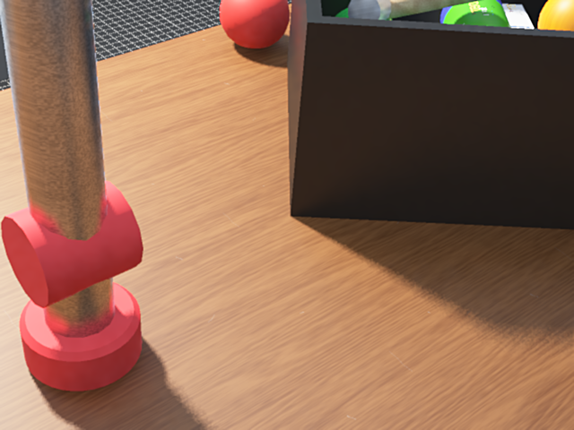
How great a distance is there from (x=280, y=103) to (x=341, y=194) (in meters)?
0.18

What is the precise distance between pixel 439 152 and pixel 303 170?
0.10 meters

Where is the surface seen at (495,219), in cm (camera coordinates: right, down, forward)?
(16.9, 0.4, 71.2)

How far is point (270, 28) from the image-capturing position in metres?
0.89

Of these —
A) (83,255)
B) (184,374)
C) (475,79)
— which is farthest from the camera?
(475,79)

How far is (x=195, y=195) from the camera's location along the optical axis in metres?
0.72

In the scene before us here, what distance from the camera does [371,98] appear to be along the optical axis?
641 millimetres

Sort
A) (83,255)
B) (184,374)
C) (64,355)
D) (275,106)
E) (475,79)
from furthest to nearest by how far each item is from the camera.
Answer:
(275,106), (475,79), (184,374), (64,355), (83,255)

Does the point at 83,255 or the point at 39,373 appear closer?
the point at 83,255

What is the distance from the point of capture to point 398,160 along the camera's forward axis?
0.68 meters

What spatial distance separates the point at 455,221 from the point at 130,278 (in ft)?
0.86

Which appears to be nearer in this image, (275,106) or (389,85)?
(389,85)

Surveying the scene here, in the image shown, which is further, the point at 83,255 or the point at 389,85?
the point at 389,85

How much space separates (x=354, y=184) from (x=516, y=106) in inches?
5.31

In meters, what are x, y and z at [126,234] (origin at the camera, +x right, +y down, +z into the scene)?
(-0.094, 0.011, 0.512)

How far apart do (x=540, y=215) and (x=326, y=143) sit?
7.42 inches

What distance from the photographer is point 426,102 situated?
0.64m

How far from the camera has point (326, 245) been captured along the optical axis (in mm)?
683

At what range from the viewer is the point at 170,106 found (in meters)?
0.83

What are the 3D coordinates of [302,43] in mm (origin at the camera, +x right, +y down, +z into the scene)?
(12, -126, 646)

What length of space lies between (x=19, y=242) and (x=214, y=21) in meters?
1.98

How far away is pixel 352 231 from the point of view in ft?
2.29

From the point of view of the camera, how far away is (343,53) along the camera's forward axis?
619 millimetres
